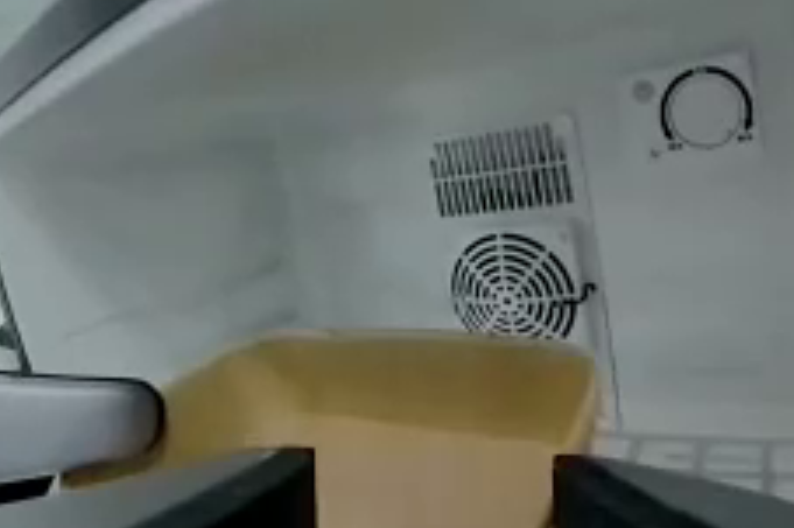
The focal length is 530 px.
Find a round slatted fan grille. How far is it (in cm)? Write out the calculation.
Position in the image: (508, 281)
Edge pixels: (451, 279), (580, 290)
Size in the image = √((580 - 451)² + (290 - 279)²) = 129 px
Physical size ≈ 7.9 cm
Distance from the camera = focal length × physical size / size in the image = 530 × 7.9 / 129 = 32.5 cm
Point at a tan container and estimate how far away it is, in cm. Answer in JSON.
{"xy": [438, 438], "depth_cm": 15.2}
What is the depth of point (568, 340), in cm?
30.0
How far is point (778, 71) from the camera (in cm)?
22.2
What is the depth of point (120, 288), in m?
0.280
